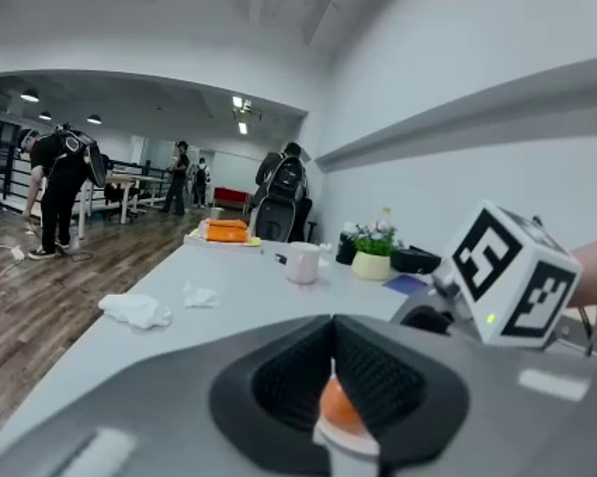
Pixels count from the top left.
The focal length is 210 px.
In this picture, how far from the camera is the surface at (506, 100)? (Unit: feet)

1.5 ft

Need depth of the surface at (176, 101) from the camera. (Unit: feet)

13.3 ft

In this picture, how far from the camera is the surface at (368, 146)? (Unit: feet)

5.0 ft

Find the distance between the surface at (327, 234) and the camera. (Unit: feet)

7.0 ft

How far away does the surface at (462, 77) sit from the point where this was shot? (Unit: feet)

1.8 ft

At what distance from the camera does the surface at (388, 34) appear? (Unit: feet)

3.5 ft

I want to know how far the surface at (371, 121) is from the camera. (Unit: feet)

4.1 ft

